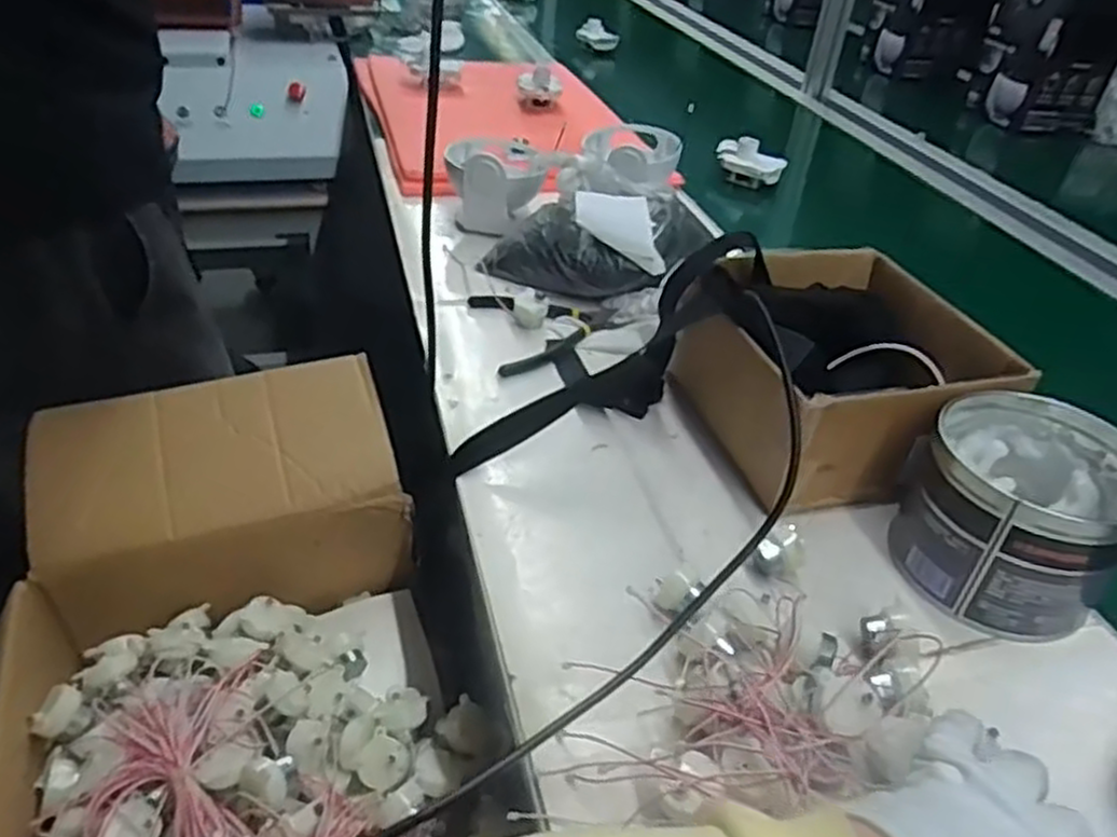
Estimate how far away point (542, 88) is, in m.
1.217
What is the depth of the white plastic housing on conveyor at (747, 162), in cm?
110.5
